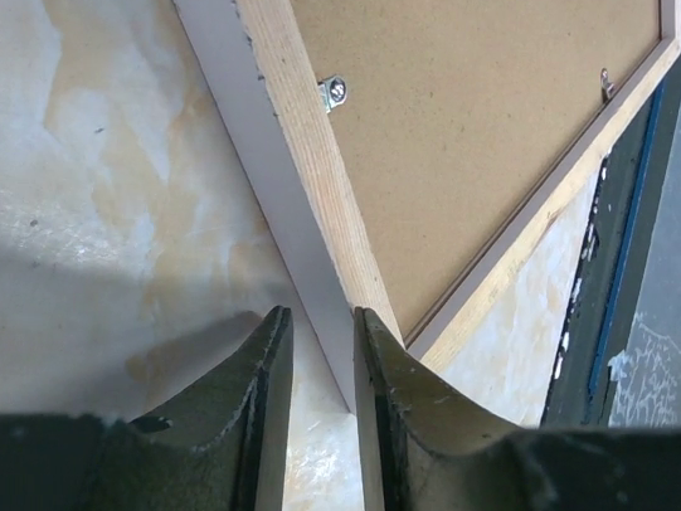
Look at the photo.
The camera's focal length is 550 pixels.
Tell me how far into the scene the spot at [526, 248] sits, measured from the camera. Give it in millimeters. Tell me briefly.
=> It's 228 mm away.
What's the depth to the spot at [389, 40] (millimeters)? Tell me briefly.
=> Maybe 164 mm.
What's the difference between how far the spot at [486, 403] is and how far the spot at [35, 454] is from the camera (millimeters)? Tell me briefly.
=> Around 235 mm, I think.
Given the spot at [67, 293] and the spot at [253, 145], return the one farther from the camera. Tell me briefly.
=> The spot at [253, 145] lies farther out.
how far away is the spot at [132, 95] from the camera in this shot
Give it in millimeters. Tell me briefly.
=> The spot at [132, 95] sits about 116 mm away.
Let me check the distance from the spot at [486, 403] to the spot at [253, 145]. Give it in millimeters. Tell me briefly.
=> I get 190 mm.
